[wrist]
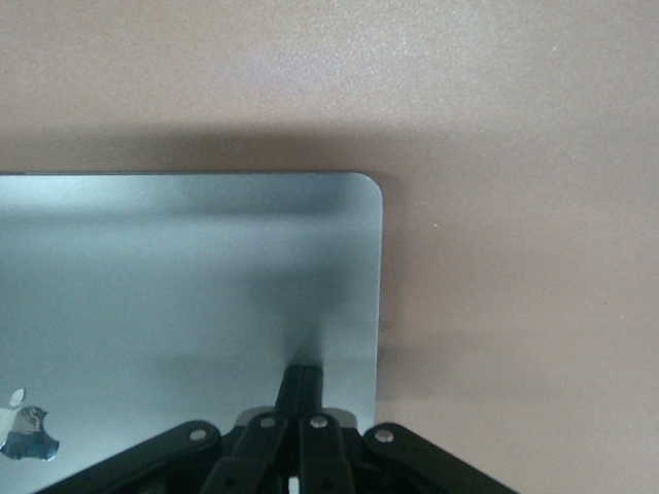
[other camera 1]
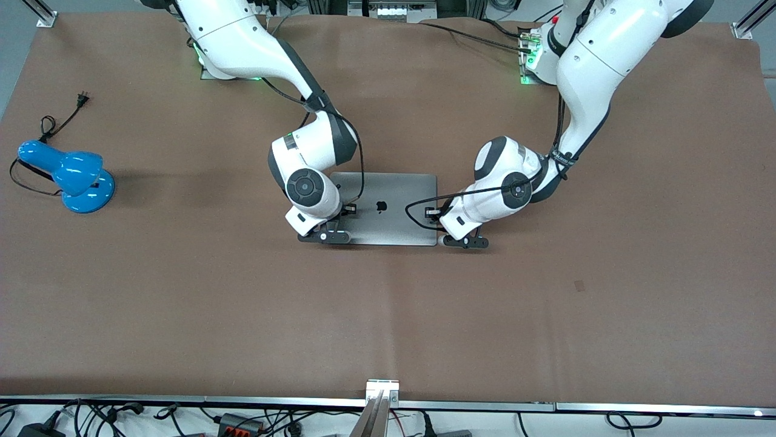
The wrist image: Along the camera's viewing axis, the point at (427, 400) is 176 millimeters out.
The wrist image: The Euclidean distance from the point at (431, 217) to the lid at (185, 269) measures 94 millimeters.
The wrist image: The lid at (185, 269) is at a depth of 147 millimeters.
